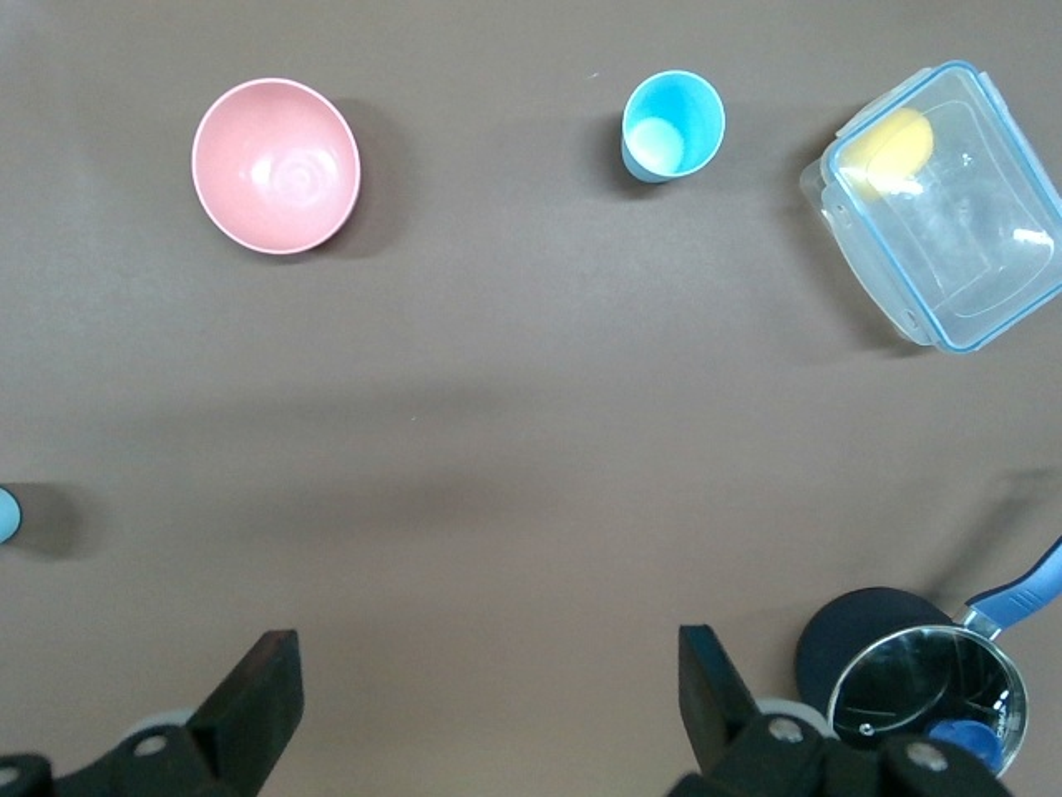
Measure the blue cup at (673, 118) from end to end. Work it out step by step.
Real size: about 8.7 cm
Opposite edges: (673, 70), (673, 178)
Size in the image = 178 - 70 = 108 px
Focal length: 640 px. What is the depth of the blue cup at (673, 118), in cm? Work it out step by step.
Distance from the camera = focal length * real size / size in the image = 640 * 8.7 / 108 = 51.6 cm
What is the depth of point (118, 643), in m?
0.62
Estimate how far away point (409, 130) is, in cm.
55.2
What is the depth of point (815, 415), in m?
0.59
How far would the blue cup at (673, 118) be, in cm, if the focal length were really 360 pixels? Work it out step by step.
Distance from the camera = focal length * real size / size in the image = 360 * 8.7 / 108 = 29.0 cm
